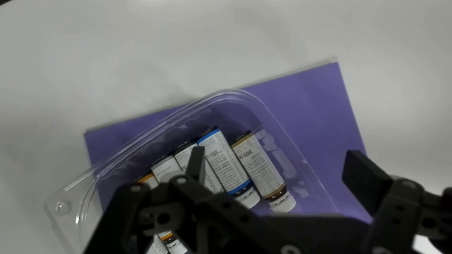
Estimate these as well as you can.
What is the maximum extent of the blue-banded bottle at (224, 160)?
A ruler laid along the blue-banded bottle at (224, 160) would read about 75 millimetres.
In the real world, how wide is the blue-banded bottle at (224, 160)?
Width-wise, the blue-banded bottle at (224, 160) comes in at 24 millimetres.
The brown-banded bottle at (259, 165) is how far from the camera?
The brown-banded bottle at (259, 165) has a depth from the camera of 226 millimetres.
